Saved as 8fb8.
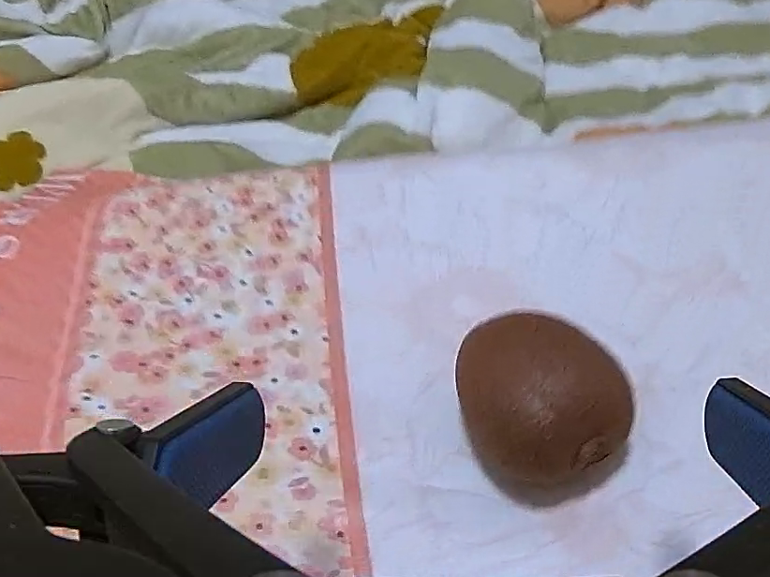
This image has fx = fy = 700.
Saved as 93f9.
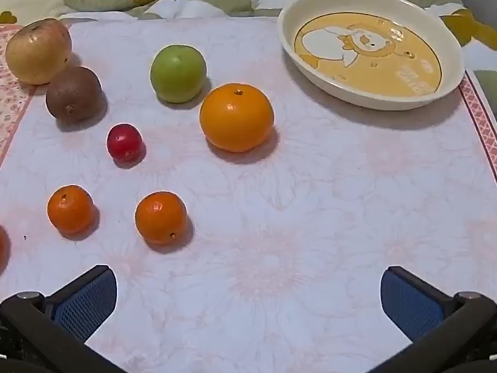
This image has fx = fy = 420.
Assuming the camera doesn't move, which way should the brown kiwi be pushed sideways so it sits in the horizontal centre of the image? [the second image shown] Right
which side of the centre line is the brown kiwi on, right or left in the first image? Right
